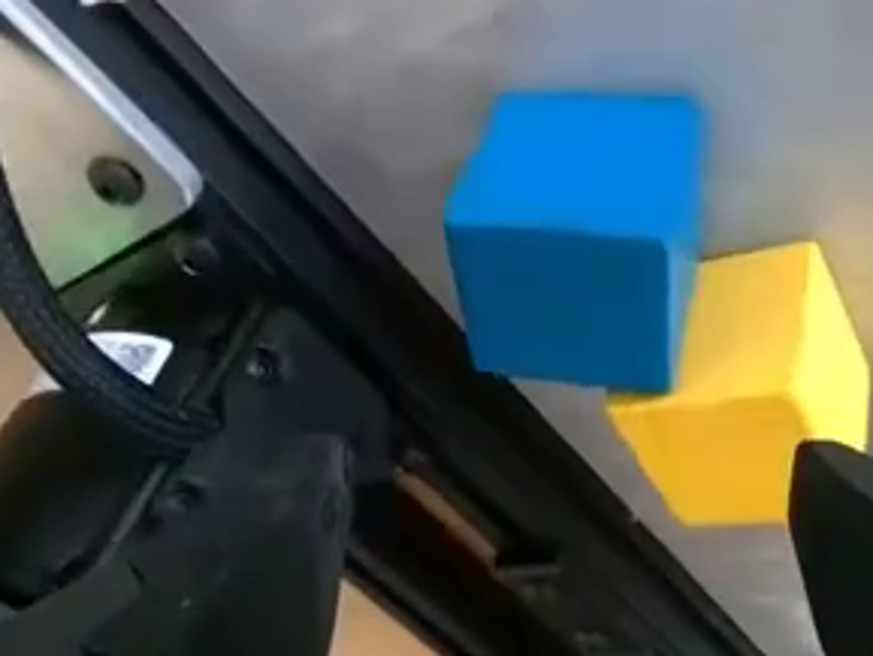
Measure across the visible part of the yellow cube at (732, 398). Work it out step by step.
Physical size ~ 4.0 cm
Opposite edges: (638, 460), (851, 322)
Apparent size = sqrt((851 - 638)**2 + (460 - 322)**2) = 254 px
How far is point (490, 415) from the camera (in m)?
0.192
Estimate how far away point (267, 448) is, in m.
0.147
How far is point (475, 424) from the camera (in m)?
0.188
